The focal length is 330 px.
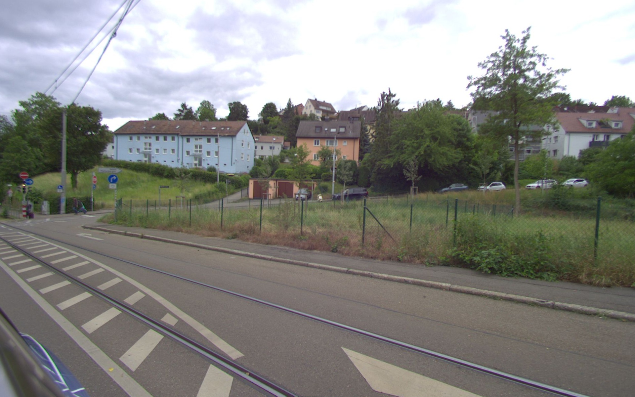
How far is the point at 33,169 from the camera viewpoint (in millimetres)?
67133

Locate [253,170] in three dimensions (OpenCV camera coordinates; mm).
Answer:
(-12169, -5394, 68526)

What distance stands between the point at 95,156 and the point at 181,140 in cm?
2158

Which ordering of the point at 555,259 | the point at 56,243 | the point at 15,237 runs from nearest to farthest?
the point at 555,259 < the point at 56,243 < the point at 15,237

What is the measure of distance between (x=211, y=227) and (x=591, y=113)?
86.4 m

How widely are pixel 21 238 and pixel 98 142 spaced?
135ft

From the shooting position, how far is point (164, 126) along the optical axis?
75936 millimetres

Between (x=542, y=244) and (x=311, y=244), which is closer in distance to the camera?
(x=542, y=244)

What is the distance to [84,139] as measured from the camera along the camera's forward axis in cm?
4773

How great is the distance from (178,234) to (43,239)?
529 centimetres

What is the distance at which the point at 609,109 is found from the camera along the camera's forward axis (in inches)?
2816

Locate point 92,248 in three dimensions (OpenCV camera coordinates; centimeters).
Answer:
(-721, 162, 1082)

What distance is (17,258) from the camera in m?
8.90

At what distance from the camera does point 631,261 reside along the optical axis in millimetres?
5897

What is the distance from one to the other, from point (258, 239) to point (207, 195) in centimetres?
3744

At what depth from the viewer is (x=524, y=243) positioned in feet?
22.7

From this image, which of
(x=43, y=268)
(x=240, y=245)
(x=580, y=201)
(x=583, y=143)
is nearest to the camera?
(x=43, y=268)

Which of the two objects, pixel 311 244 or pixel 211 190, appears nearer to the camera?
pixel 311 244

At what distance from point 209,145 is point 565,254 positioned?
69970 mm

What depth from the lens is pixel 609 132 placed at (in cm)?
6495

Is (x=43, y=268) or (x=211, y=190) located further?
(x=211, y=190)

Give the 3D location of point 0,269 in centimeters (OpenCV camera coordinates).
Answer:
(-706, 158, 746)

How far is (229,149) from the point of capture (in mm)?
69244
